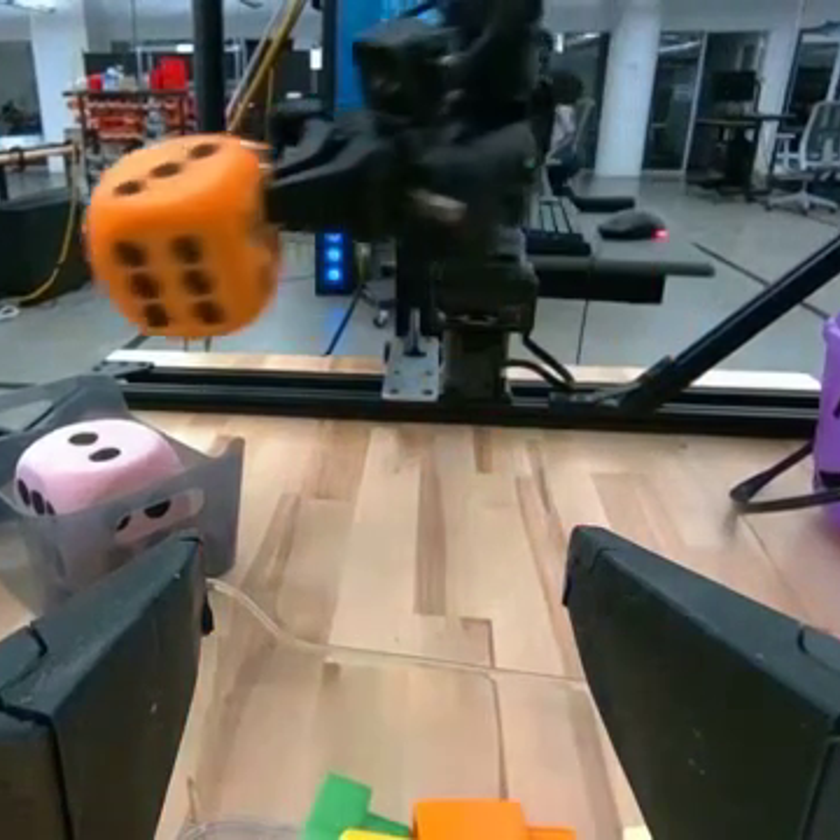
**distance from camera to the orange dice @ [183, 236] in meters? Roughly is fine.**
0.36m

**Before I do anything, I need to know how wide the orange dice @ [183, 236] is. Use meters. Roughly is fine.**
0.09m

